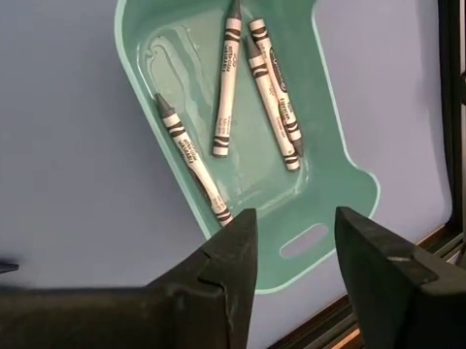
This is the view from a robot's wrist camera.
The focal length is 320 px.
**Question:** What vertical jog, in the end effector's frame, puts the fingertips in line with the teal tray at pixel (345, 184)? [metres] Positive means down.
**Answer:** 0.024

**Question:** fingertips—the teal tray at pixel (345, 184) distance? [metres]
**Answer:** 0.107

